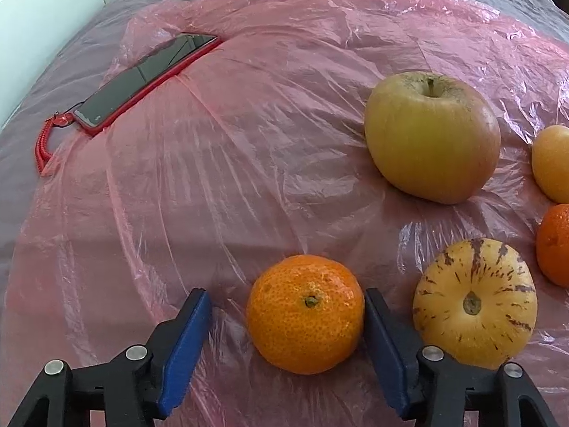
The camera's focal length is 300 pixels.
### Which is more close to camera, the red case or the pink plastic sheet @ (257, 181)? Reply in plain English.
Pretty sure it's the pink plastic sheet.

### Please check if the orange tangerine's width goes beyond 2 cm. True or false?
True

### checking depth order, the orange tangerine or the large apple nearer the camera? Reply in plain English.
Looks like the orange tangerine.

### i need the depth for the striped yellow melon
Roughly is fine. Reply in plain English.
Around 9 cm.

